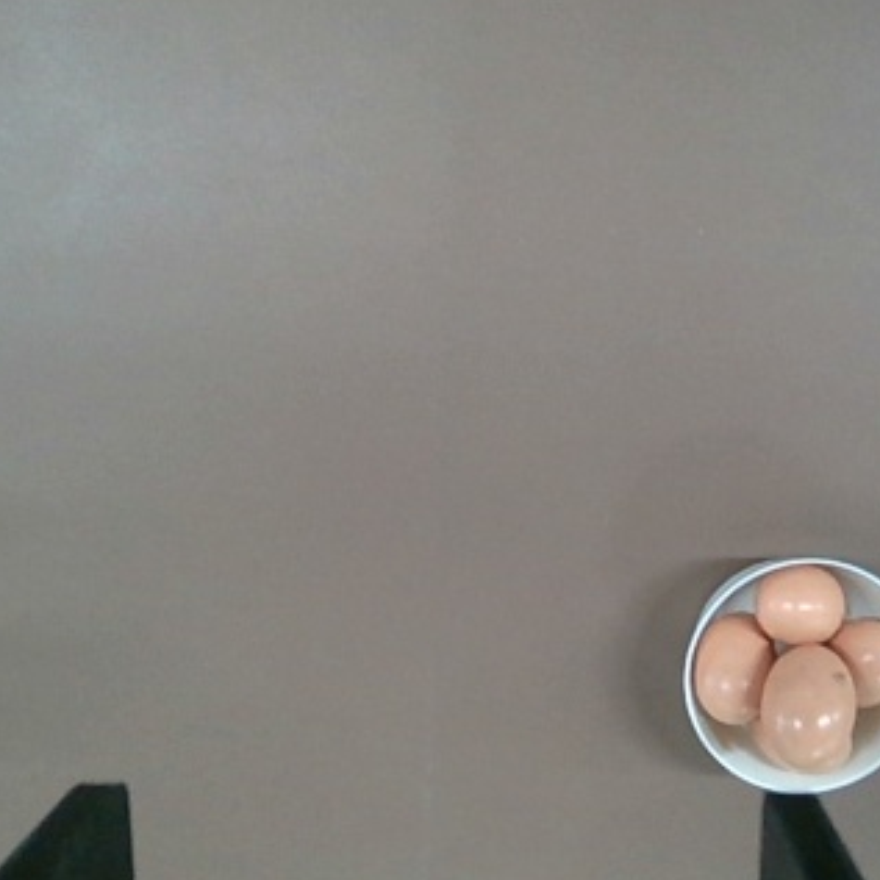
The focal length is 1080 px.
Q1. The orange-brown egg located at (731, 662), length end to end?
A1. Approx. 5.3 cm.

Q2. Hey, how wide's the orange-brown egg located at (731, 662)?
A2. Approx. 3.4 cm.

Q3. I'd like the distance from the camera to the orange-brown egg located at (731, 662).
A3. Approx. 51.6 cm.

